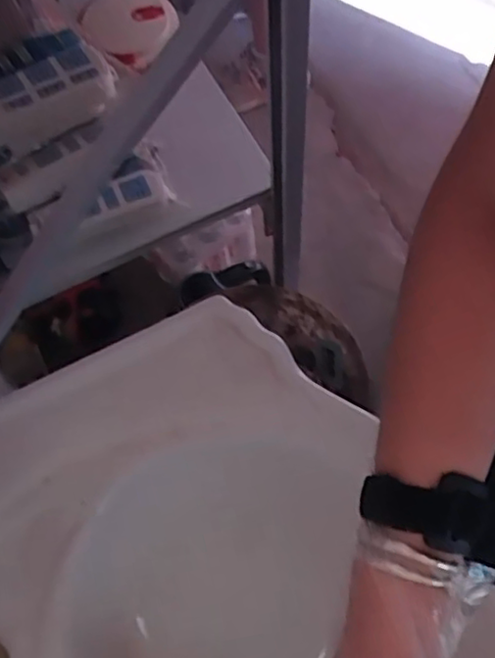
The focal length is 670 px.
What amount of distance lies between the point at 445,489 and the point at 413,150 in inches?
56.77

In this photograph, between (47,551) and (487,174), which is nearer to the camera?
(487,174)

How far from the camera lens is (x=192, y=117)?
1.080m

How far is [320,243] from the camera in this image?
1525 millimetres

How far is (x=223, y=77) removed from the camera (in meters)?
1.483

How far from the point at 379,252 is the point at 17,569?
125.3 cm

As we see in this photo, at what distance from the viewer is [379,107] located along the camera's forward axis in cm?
160.3

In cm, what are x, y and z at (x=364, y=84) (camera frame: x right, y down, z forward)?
(27.6, -57.2, 159.2)

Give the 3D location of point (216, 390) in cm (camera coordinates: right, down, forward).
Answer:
(-2.4, 4.8, 51.8)

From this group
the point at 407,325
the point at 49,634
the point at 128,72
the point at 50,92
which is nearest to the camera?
the point at 407,325

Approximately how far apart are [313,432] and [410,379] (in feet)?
0.665

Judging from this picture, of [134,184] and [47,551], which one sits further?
[134,184]

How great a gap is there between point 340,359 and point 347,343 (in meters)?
0.088

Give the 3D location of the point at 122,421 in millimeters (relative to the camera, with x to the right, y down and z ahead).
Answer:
(-93, 70, 506)

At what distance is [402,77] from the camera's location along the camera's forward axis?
1.628 metres

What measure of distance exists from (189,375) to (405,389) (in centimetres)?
24.0

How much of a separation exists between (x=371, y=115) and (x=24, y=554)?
138.2 centimetres

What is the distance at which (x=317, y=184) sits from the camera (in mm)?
1457

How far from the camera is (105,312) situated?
4.492ft

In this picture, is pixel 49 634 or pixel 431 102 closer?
pixel 49 634

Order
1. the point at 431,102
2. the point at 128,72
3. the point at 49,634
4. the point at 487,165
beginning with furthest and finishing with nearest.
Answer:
the point at 431,102
the point at 128,72
the point at 49,634
the point at 487,165

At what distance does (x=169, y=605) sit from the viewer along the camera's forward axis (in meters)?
0.549

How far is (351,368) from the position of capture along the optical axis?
99.9 centimetres
